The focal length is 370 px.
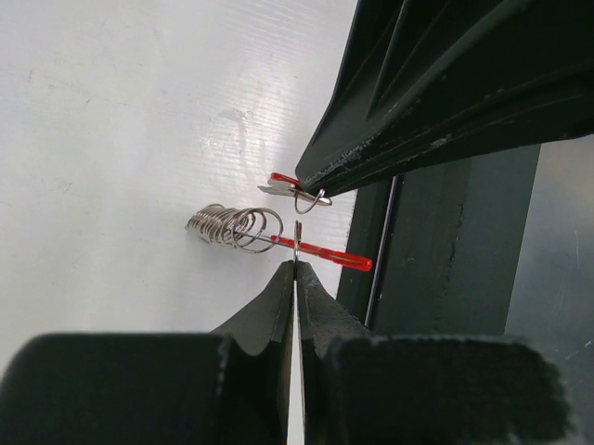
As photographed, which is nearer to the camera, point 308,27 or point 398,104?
point 398,104

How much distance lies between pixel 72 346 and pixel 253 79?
29.6cm

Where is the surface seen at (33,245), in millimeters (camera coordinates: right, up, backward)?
(-200, -13, -272)

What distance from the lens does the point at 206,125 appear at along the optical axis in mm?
292

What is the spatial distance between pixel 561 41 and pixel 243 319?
0.275ft

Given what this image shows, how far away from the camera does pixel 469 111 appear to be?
0.082 metres

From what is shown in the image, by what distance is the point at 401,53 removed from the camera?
0.306 ft

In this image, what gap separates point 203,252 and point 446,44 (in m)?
0.247

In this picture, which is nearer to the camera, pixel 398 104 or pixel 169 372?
pixel 169 372

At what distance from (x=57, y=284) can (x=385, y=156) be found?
278mm

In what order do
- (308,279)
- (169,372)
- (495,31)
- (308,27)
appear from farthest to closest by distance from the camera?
1. (308,27)
2. (308,279)
3. (495,31)
4. (169,372)

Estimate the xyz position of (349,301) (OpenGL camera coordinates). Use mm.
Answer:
(44, -64, -320)

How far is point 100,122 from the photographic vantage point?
0.278 metres

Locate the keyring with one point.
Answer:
(243,227)

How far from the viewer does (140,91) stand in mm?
283

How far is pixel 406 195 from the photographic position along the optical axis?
0.323m

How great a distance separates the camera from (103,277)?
0.281 metres

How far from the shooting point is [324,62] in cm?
30.7
